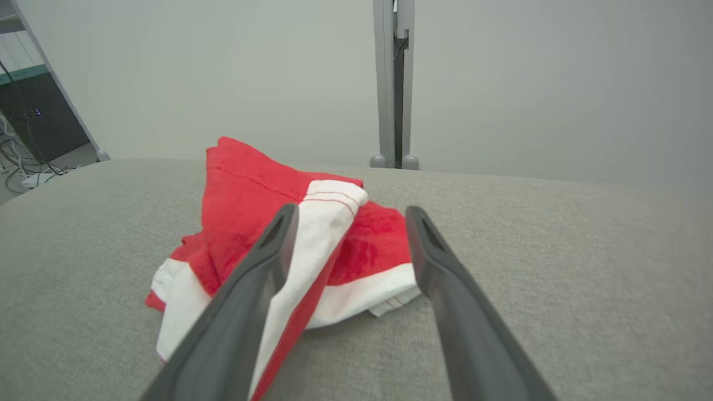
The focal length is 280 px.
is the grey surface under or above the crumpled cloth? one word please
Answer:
under
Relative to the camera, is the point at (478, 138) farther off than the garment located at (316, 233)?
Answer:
Yes.
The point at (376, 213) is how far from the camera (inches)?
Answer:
8
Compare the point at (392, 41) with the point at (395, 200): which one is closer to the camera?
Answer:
point at (395, 200)
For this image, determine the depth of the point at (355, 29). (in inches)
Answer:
21
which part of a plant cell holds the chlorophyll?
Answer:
the chloroplasts
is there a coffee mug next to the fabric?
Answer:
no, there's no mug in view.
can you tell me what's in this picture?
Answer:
a crumpled red and white piece of fabric lies on a grey surface between two dark gripper fingers, with pale panels behind it.
